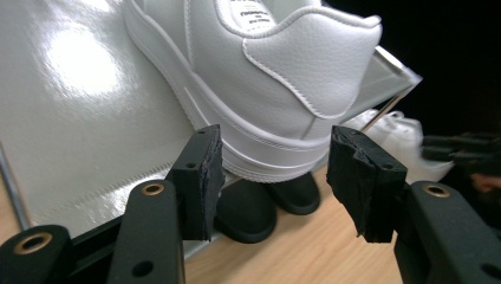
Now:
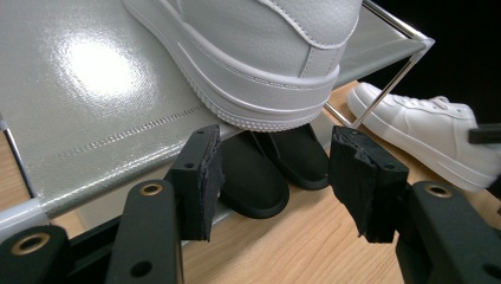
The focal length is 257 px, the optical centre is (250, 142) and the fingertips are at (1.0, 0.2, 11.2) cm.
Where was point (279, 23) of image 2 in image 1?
[288, 96]
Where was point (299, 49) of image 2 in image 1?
[304, 118]
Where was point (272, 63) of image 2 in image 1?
[278, 127]
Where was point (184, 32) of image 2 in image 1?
[193, 82]
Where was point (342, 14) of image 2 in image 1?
[345, 91]
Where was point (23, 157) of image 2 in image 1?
[29, 208]
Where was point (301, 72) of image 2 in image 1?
[304, 136]
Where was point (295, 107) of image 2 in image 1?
[294, 164]
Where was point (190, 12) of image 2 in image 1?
[201, 67]
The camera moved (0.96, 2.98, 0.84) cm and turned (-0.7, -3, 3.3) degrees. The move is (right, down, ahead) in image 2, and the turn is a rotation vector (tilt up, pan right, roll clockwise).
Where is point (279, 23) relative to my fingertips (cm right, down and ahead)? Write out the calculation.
Same point in image 1: (288, 96)
Lens distortion: small
Corrected for the turn = (288, 96) rotated by (0.7, 3, -3.3) degrees = (299, 90)
Parallax in y = 90 - 23 = 67 px
Pixels from centre = 90 - 142 = -52 px
Depth = (focal length · move down - pixels from centre · move ahead) / parallax = (257 · 2.98 - (-52) · 0.84) / 67 = (765.86 - (-43.68)) / 67 = 809.54 / 67 = 12.1 cm
Right of the camera = (x - centre x) · depth / focal length = (279 - 250) · 12.1 / 257 = 1.4 cm
Down from the camera = (y - centre y) · depth / focal length = (23 - 142) · 12.1 / 257 = -5.6 cm
Offset = (right, down, depth) - fingertips = (1.4, -5.6, 12.1) - (1.0, 0.2, 11.2) = (0.4, -5.8, 0.9) cm
Is that point where the fingertips would close? no
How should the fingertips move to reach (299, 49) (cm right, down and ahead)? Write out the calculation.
Same point in image 1: (304, 118)
Lens distortion: small
Corrected for the turn = (304, 118) rotated by (0.7, 3, -3.3) degrees = (317, 111)
Parallax in y = 111 - 49 = 62 px
Pixels from centre = 111 - 142 = -31 px
Depth = (focal length · move down - pixels from centre · move ahead) / parallax = (257 · 2.98 - (-31) · 0.84) / 62 = (765.86 - (-26.04)) / 62 = 791.9 / 62 = 12.8 cm
Right of the camera = (x - centre x) · depth / focal length = (299 - 250) · 12.8 / 257 = 2.4 cm
Down from the camera = (y - centre y) · depth / focal length = (49 - 142) · 12.8 / 257 = -4.6 cm
Offset = (right, down, depth) - fingertips = (2.4, -4.6, 12.8) - (1.0, 0.2, 11.2) = (1.4, -4.8, 1.6) cm
Is that point where the fingertips would close? no
